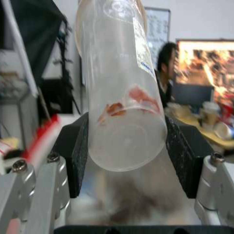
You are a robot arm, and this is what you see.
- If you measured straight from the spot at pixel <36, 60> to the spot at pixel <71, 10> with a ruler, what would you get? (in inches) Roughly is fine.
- 53 in
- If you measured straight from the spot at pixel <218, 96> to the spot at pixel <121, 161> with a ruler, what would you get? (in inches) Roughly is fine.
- 48 in
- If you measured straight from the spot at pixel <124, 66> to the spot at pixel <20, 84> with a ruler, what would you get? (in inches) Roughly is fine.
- 81 in
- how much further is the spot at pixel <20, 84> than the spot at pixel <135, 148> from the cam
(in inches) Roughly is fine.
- 67 in
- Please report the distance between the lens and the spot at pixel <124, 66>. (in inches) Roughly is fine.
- 4 in
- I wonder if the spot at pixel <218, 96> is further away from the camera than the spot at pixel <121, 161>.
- yes
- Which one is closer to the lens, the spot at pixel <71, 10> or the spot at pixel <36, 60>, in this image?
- the spot at pixel <36, 60>
